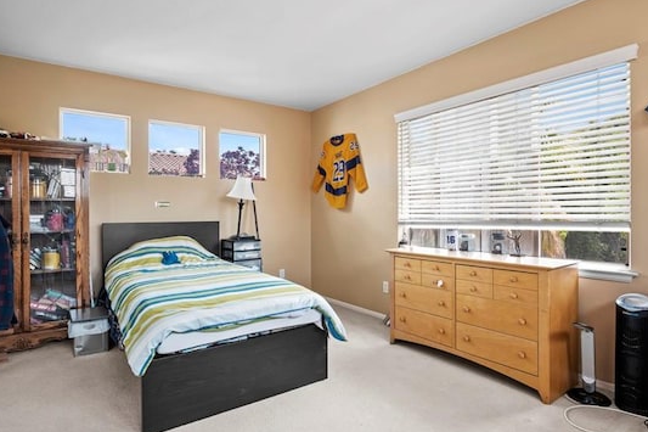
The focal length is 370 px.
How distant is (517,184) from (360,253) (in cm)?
201

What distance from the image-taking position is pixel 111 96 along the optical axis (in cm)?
390

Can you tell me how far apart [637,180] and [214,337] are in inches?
111

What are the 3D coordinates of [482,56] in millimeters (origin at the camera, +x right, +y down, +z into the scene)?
(1365, -1378, 3261)

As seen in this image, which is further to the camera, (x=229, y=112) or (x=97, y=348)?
(x=229, y=112)

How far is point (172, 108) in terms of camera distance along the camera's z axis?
4.30 m

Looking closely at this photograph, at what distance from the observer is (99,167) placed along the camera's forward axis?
12.6 feet

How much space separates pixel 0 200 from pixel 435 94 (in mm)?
4053

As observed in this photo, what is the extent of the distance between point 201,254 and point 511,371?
303 cm

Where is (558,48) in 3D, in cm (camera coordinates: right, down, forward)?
(171, -123, 277)

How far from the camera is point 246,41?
319cm

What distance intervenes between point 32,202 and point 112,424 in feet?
7.47

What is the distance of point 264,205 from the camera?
4968 millimetres

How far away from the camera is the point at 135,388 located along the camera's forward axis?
8.29 ft

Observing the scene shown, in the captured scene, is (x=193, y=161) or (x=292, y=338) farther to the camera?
(x=193, y=161)

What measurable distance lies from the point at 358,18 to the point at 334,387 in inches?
106

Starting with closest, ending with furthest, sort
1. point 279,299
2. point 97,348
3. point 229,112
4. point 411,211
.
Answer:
point 279,299 < point 97,348 < point 411,211 < point 229,112

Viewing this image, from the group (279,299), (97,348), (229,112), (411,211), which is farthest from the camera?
(229,112)

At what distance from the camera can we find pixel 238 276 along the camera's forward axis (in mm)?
3046

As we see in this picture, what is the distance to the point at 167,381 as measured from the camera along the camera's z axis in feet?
6.76

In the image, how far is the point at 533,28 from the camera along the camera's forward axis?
115 inches

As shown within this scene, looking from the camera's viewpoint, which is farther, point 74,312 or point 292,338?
point 74,312

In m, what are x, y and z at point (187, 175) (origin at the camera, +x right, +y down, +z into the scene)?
(-1.64, -0.48, 4.42)
